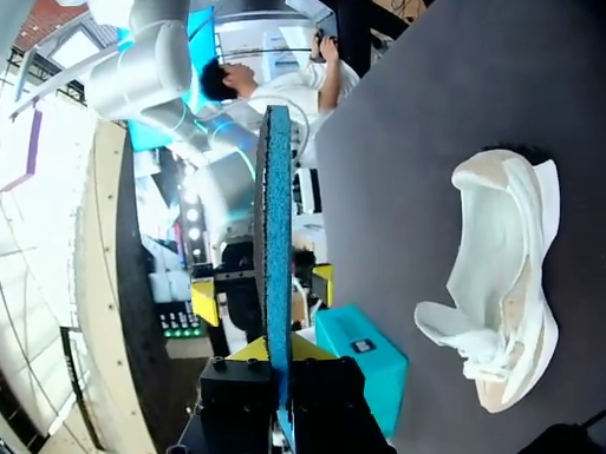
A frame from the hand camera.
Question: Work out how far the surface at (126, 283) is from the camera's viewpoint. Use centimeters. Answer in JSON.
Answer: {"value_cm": 483.9}

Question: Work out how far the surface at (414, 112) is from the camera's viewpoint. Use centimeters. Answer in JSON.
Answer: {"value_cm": 37.4}

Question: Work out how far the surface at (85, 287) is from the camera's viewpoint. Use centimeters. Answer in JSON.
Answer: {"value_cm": 357.6}

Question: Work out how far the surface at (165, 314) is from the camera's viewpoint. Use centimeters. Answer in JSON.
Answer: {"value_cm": 573.8}

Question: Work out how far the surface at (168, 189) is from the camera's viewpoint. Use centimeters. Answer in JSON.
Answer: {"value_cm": 551.8}

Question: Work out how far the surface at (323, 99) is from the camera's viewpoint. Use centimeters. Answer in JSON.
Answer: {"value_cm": 100.9}

